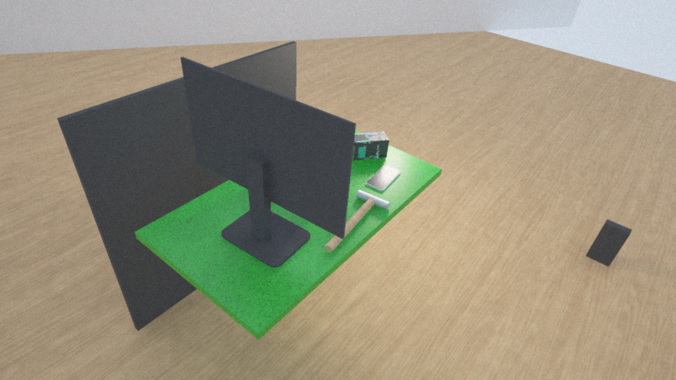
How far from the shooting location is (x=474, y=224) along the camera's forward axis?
2426mm

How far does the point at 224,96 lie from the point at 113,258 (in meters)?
0.829

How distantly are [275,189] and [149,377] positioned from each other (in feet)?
3.336

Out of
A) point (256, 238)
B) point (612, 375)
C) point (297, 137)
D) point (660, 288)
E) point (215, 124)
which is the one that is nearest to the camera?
point (297, 137)

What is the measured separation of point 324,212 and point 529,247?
166.0cm

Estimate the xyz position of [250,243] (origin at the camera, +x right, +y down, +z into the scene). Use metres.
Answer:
(-0.246, 0.151, 1.211)

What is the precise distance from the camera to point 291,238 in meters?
1.239

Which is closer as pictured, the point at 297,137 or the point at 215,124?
the point at 297,137

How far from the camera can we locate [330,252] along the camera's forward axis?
1.215 m

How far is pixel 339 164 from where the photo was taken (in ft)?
3.088

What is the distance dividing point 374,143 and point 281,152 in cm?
61.0

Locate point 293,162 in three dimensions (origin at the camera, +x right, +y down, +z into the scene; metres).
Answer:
(-0.106, -0.065, 1.025)

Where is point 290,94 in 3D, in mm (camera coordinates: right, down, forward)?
(-209, -416, 1883)

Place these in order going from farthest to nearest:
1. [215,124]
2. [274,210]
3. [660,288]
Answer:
[660,288] → [274,210] → [215,124]

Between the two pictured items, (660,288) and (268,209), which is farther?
(660,288)

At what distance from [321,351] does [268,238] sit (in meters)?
0.748

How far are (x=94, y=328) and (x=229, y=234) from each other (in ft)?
3.159

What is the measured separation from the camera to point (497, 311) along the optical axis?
1961 mm

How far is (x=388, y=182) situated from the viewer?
4.878ft

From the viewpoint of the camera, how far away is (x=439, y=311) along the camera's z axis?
194.0cm

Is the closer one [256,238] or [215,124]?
[215,124]

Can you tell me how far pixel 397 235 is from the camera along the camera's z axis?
231.2 centimetres

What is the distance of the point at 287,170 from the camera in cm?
105.2
